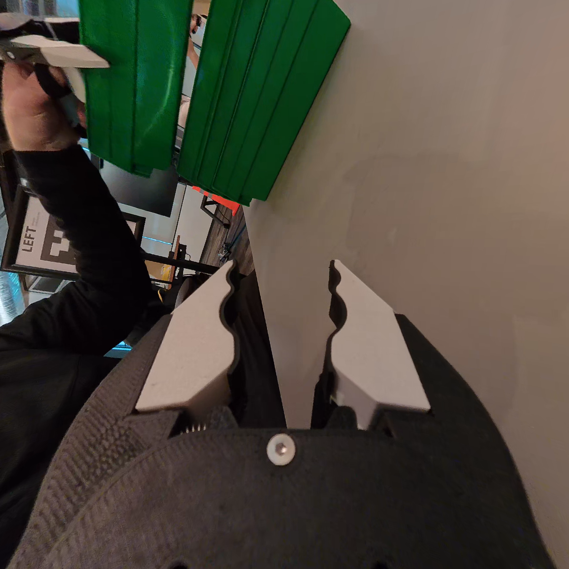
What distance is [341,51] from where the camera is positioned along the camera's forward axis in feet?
1.020

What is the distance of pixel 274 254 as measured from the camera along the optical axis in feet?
1.225

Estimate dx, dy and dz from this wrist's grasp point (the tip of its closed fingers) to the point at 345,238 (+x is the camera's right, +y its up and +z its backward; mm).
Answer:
(57, 28, -74)

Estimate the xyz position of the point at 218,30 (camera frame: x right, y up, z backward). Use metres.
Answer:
(-0.078, 0.298, -0.280)

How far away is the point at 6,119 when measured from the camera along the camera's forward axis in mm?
316

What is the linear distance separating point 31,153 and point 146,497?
0.503 meters

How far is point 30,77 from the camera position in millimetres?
292

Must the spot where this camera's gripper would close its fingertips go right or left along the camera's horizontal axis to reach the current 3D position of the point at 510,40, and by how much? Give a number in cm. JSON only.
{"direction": "right", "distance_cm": 12.6}

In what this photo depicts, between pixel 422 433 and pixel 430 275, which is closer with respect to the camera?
pixel 422 433

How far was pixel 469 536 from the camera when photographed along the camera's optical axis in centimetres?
3.9

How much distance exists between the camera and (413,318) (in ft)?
0.494

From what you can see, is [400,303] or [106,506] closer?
[106,506]

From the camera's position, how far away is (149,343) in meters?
0.079

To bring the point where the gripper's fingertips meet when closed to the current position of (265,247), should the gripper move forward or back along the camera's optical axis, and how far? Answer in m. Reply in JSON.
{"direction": "forward", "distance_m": 0.259}

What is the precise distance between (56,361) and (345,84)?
555 mm

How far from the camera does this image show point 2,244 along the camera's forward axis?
3.164 metres

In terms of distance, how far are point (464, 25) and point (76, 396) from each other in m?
0.551

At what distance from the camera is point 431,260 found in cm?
14.8

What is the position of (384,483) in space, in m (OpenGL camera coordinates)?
(0.019, -0.037, -0.045)

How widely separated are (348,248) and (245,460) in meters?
0.197

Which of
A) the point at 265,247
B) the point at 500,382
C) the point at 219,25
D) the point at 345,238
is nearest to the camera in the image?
the point at 500,382

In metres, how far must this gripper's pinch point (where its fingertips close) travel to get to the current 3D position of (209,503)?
0.123

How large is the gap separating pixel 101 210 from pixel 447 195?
1.667 feet

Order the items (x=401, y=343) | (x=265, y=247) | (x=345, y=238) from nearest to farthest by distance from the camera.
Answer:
(x=401, y=343) < (x=345, y=238) < (x=265, y=247)

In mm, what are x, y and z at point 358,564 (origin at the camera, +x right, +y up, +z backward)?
(11, -43, -36)

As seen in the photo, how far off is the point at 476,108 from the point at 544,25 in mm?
38

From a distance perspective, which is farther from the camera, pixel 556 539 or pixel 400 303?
pixel 400 303
